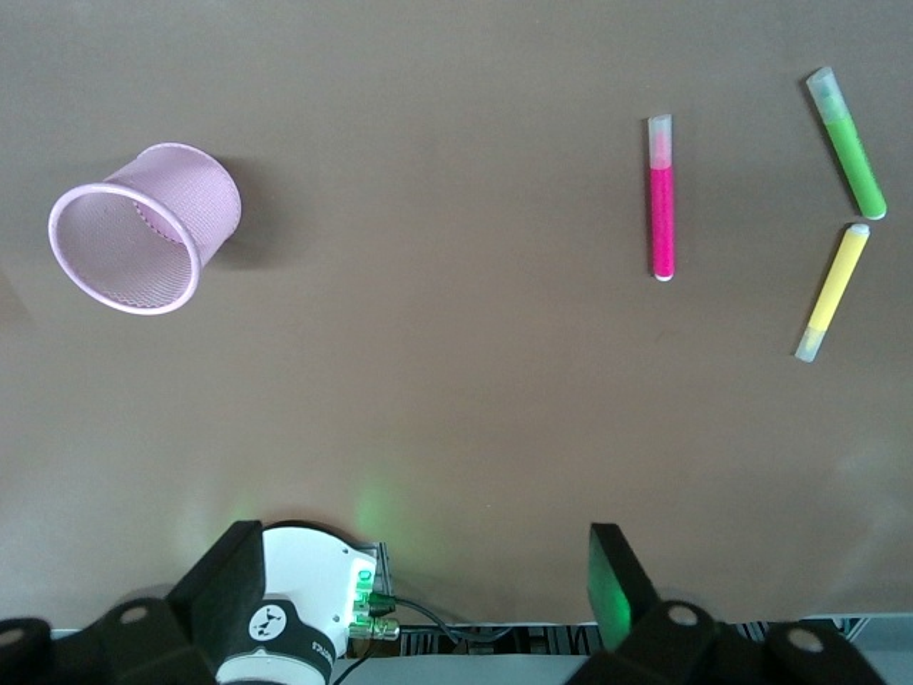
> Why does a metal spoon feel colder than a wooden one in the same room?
Metal conducts heat away from your hand faster than wood does.
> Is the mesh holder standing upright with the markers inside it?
No, it's on its side and empty.
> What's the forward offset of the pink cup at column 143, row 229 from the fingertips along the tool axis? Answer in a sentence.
The remaining forward travel before the fingers are even with the pink cup at column 143, row 229 is 0.269 metres.
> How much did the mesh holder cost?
The photo doesn't show what the mesh holder cost, so I can't tell.
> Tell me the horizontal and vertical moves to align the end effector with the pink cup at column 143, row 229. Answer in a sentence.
You point straight at the pink cup at column 143, row 229 after moving 0.234 metres to the left and 0.131 metres up.
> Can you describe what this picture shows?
A pale purple mesh holder lies on its side on a plain brownish-grey surface, with pink, green and yellow markers to the right and black gripper fingers and part of a white robot at the bottom.
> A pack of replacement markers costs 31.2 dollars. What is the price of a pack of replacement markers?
31.2 dollars
